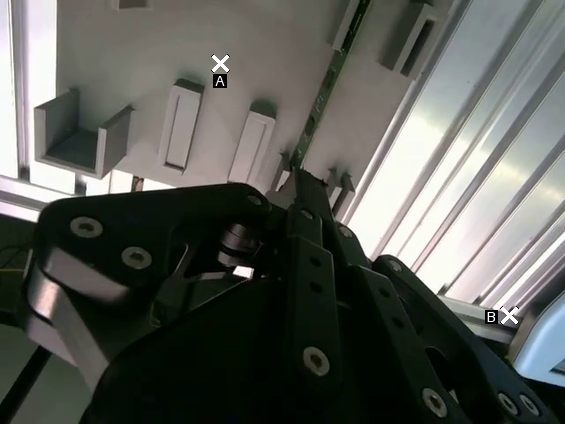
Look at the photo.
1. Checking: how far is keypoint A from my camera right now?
20.8 cm.
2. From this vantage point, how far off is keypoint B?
33.9 cm.
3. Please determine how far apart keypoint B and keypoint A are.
34.9 cm.
